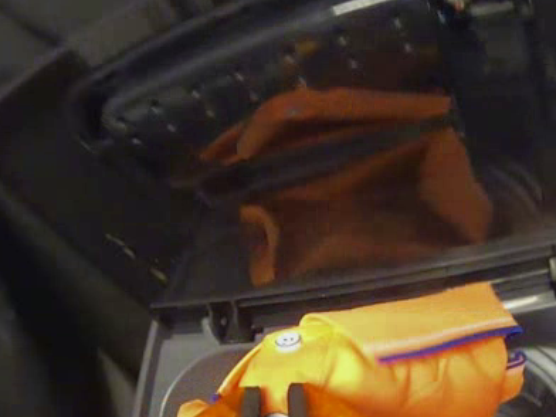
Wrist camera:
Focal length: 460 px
Prompt: What is the depth value of the spot at pixel x=549, y=387? A rough figure will do.
Response: 26 centimeters

Prompt: What's the 3D distance the spot at pixel x=70, y=192 to the spot at pixel x=70, y=107? A rough figure will do.
Response: 7 centimeters

Prompt: How far from the camera would you say the spot at pixel x=70, y=192 is? A rough figure will do.
Response: 25 centimeters

Prompt: Would you say the spot at pixel x=531, y=40 lies more than 6.7 centimeters from where the camera is? True or false?
Response: True

Prompt: Please compare the spot at pixel x=33, y=321 and the spot at pixel x=162, y=149 and say which is nearer to the camera.
Response: The spot at pixel x=162, y=149

